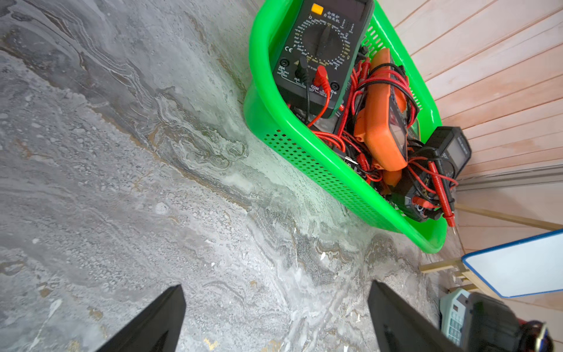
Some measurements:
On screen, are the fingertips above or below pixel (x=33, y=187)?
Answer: below
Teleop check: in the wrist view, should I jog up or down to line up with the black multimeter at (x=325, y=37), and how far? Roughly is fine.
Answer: up: 5 inches
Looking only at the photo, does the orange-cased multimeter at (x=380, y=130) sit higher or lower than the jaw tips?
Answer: higher
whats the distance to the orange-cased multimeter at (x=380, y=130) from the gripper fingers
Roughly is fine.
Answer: 8 inches
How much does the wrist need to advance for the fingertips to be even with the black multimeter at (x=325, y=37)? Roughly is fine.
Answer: 7 inches
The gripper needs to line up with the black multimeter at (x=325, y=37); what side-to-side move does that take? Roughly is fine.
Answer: right: 2 inches
